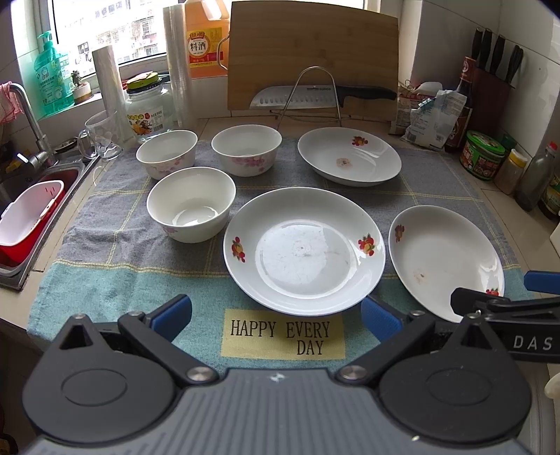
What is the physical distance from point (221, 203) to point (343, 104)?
0.325 metres

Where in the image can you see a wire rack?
[315, 96]

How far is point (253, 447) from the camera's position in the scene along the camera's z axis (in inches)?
1.43

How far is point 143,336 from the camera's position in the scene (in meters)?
0.075

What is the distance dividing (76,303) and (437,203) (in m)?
0.551

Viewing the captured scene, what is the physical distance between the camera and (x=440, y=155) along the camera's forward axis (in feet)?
1.574

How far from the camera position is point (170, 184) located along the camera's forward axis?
0.318 meters

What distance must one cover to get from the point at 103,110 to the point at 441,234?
77.9cm

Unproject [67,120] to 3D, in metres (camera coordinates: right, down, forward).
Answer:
(-0.603, -0.329, 0.513)

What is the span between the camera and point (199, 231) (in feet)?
0.909

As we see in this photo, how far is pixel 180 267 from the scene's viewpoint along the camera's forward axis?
291mm

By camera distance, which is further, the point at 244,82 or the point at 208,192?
the point at 244,82

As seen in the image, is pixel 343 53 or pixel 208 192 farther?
pixel 343 53

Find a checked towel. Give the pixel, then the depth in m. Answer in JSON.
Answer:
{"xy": [105, 245], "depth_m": 0.308}

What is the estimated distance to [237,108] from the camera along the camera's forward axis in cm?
46.7

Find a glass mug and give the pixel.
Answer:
[102, 137]

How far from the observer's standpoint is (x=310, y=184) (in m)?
0.392

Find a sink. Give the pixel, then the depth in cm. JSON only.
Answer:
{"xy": [71, 176], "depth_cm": 44.5}

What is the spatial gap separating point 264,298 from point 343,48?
0.482 meters

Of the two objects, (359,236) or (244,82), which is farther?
(244,82)

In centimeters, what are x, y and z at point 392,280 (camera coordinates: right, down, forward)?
(13.4, 5.3, 28.0)

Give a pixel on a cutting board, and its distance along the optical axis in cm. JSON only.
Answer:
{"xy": [312, 53], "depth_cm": 41.5}
